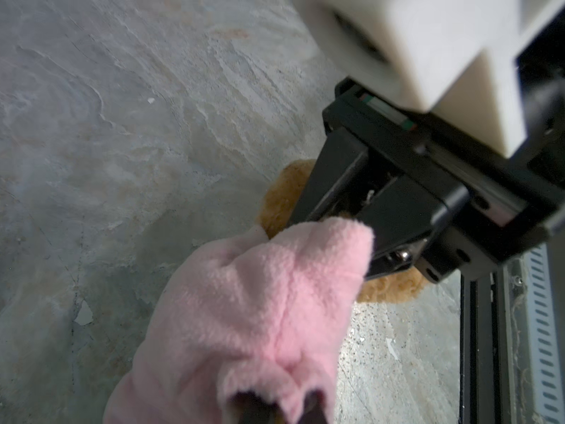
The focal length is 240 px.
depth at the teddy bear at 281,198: 145mm
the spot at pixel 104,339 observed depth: 217mm
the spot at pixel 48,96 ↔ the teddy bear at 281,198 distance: 345mm
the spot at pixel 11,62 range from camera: 294mm
